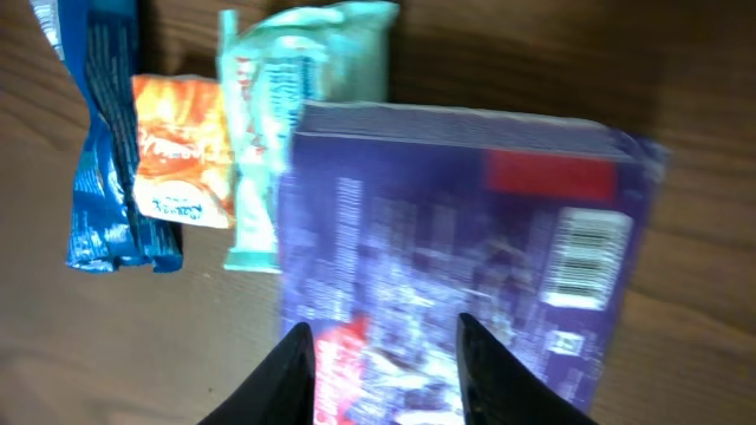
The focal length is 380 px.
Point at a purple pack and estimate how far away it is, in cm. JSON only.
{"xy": [463, 210], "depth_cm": 11.3}
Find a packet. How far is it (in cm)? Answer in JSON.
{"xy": [308, 54], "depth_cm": 14.9}
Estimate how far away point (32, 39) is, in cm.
23.0
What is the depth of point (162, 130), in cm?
18.0
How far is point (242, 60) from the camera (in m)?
0.15
